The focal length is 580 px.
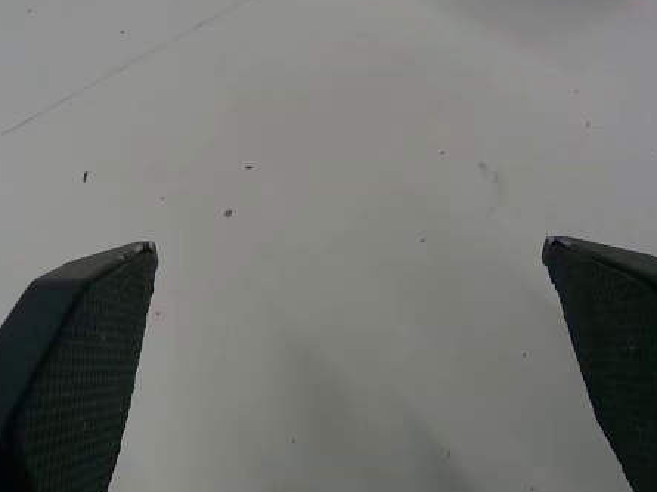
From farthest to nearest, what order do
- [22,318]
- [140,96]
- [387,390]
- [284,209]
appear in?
[140,96]
[284,209]
[387,390]
[22,318]

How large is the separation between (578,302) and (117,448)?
0.074 meters

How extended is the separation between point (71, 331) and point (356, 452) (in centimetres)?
9.4

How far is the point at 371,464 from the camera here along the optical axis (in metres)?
0.143

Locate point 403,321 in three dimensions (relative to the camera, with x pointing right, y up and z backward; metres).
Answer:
(0.020, -0.020, -0.162)

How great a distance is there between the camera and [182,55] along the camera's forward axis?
0.267 meters

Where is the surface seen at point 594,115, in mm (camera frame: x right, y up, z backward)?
(89, 44, -194)

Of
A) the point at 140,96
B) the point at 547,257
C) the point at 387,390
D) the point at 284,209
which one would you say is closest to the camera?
the point at 547,257

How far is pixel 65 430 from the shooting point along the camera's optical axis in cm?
6.7

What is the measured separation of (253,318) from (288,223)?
36 millimetres

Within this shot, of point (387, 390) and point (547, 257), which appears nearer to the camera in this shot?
point (547, 257)

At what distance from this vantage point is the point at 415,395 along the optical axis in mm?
149

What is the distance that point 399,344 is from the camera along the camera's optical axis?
0.519 ft

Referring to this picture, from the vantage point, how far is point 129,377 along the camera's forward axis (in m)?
0.090

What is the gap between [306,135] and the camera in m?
0.216

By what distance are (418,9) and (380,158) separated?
0.091 metres

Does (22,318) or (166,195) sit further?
(166,195)

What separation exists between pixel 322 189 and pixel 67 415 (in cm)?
13.9

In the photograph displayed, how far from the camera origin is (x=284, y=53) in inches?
9.88

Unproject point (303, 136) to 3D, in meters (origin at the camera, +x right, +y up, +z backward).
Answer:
(-0.010, 0.041, -0.215)

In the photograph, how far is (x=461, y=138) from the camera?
19.9cm

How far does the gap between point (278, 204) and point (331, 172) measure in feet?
0.072
